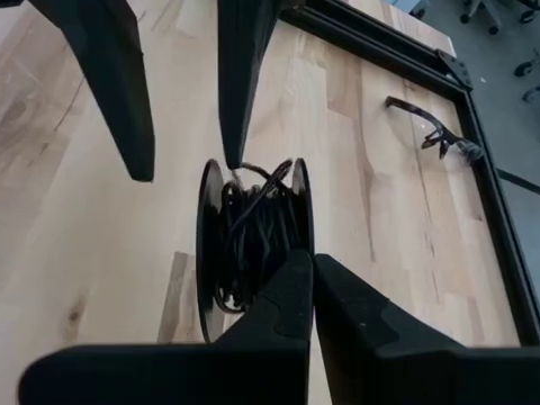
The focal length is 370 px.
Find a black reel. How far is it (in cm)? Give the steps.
Location: (255, 225)
Opposite edges: (196, 251), (313, 249)
Apparent size = sqrt((313 - 196)^2 + (251 - 249)^2) = 117 px
Actual size: about 3.8 cm
Distance = focal length * actual size / apparent size = 370 * 3.8 / 117 = 12.0 cm
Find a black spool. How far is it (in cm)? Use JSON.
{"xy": [213, 231], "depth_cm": 12.8}
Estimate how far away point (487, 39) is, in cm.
287.1
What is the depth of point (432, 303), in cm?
34.3
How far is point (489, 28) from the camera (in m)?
3.00
